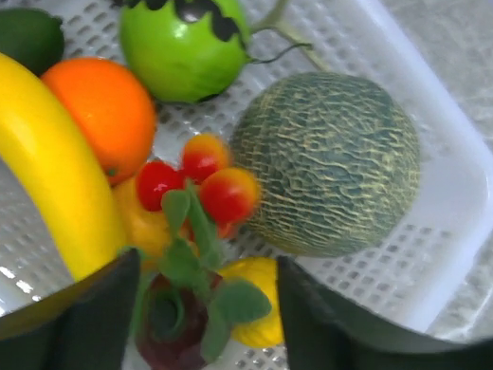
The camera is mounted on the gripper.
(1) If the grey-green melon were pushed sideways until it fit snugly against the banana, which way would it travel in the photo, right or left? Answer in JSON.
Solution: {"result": "left"}
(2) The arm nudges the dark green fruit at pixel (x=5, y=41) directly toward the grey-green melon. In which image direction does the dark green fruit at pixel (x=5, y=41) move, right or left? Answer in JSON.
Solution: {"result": "right"}
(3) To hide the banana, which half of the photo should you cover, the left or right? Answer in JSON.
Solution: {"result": "left"}
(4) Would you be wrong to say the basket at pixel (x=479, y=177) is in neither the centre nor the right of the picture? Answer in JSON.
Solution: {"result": "yes"}
